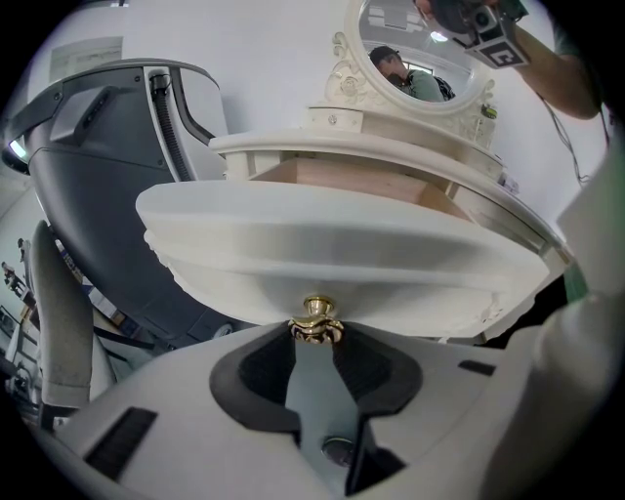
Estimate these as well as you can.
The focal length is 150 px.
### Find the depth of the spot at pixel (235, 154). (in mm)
Roughly 254 millimeters

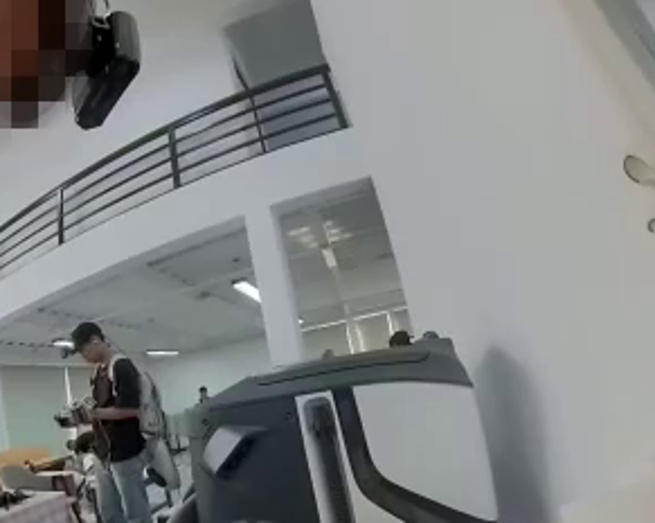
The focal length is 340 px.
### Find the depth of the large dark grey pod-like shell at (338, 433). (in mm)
Roughly 574 millimeters

